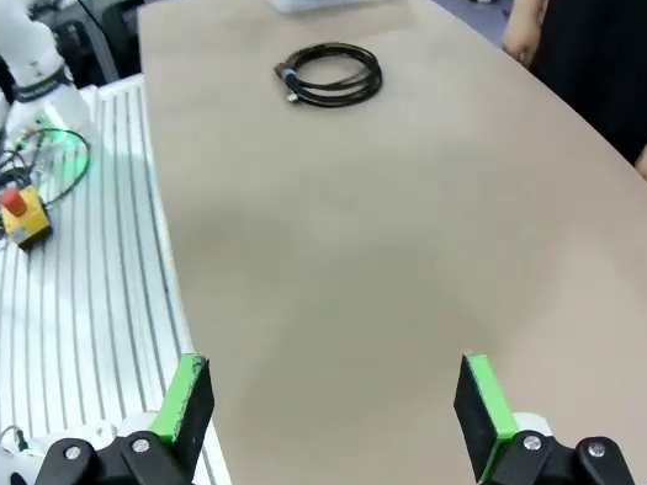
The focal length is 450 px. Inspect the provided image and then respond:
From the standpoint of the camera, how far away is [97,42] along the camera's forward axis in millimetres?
1678

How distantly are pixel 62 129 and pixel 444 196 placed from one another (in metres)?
0.778

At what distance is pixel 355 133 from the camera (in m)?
0.553

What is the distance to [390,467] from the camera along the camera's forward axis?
0.310 metres

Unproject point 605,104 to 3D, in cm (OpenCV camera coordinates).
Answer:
(44.3, -21.9, 57.7)

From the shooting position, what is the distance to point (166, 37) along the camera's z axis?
0.776 meters

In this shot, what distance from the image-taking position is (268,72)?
25.86 inches

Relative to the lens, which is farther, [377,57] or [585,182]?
[377,57]

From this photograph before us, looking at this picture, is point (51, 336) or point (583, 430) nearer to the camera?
point (583, 430)

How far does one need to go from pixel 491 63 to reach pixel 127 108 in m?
0.748

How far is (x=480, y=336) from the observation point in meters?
0.375

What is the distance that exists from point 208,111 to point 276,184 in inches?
7.50

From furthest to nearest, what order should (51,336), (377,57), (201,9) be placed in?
(201,9) > (377,57) > (51,336)

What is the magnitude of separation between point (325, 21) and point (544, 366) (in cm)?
69.6

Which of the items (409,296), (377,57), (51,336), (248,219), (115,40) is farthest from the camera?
(115,40)

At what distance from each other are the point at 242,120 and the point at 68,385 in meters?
0.434

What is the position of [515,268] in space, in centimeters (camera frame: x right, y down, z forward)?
(19.3, 2.6, 41.7)

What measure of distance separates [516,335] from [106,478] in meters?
0.368

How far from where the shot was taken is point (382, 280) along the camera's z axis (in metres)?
0.418

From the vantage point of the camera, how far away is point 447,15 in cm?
78.2

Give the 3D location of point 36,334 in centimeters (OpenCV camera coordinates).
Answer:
(-42.9, 13.6, 55.7)

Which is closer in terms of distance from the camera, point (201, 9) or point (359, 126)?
point (359, 126)

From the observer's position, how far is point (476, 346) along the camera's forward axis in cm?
36.9
